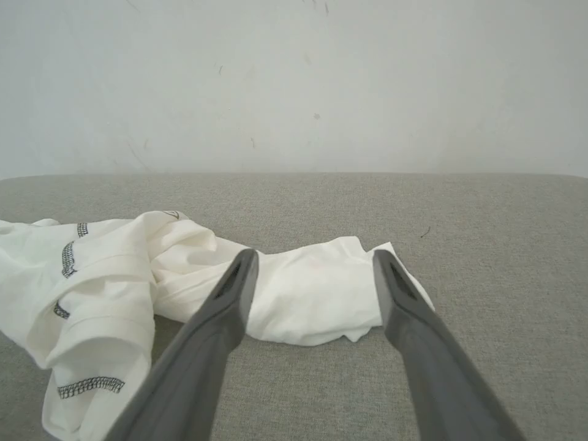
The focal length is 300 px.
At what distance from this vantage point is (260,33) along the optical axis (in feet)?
1.492

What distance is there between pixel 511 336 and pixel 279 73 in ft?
1.522

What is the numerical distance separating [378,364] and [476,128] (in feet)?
1.457

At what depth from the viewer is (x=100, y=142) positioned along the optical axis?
653mm

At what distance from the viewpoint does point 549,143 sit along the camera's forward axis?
463mm

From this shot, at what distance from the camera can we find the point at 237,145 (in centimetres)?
58.8

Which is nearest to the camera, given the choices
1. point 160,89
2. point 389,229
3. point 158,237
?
point 158,237

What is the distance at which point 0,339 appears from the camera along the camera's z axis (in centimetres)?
25.5

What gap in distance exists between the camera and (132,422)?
5.8 centimetres

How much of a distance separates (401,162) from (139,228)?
0.451 metres

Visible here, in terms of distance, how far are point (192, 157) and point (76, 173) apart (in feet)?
1.016

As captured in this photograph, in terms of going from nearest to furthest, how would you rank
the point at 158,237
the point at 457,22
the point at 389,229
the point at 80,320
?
1. the point at 80,320
2. the point at 158,237
3. the point at 389,229
4. the point at 457,22

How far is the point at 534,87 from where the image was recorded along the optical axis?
1.368 feet

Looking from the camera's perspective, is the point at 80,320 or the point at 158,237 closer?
the point at 80,320

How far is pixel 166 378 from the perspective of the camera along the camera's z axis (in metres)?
0.066

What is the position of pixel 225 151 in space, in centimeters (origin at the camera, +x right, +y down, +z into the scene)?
(-13.4, -13.5, 60.3)

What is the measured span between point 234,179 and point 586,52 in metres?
0.534

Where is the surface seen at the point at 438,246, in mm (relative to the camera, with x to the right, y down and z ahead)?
(139, 25, 282)

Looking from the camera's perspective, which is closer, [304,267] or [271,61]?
[304,267]

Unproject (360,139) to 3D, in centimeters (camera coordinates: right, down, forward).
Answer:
(11.8, -14.3, 53.0)

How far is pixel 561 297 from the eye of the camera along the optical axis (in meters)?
0.225

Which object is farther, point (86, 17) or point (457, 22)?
point (86, 17)

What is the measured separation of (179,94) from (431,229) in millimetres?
480
